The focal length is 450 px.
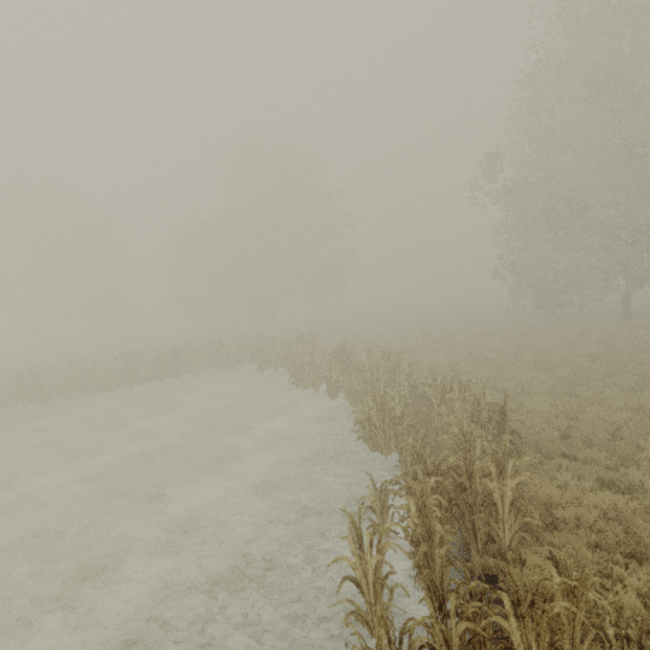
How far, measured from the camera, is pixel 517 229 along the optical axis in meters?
31.1

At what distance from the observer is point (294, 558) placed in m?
8.36

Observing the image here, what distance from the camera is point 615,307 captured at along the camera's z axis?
1369 inches

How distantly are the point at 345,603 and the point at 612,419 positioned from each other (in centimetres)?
832

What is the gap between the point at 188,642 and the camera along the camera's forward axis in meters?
6.58

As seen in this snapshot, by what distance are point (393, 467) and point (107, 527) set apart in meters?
7.08

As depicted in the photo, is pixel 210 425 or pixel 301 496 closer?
pixel 301 496

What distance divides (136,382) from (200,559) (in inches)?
703

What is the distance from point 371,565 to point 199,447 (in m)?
10.3

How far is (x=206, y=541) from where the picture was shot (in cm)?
930

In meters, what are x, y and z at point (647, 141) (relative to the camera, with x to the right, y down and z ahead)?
(15.56, -8.91, 23.65)

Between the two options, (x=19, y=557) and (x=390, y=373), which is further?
(x=390, y=373)

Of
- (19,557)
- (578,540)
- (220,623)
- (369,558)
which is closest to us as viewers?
(369,558)

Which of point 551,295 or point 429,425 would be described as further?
point 551,295

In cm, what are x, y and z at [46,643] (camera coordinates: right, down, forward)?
(-443, 505, 676)

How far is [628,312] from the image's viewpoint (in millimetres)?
28038

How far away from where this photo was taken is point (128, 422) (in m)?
18.0

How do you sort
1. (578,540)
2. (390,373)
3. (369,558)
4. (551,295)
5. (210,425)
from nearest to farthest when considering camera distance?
(369,558) < (578,540) < (390,373) < (210,425) < (551,295)

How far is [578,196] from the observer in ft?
85.4
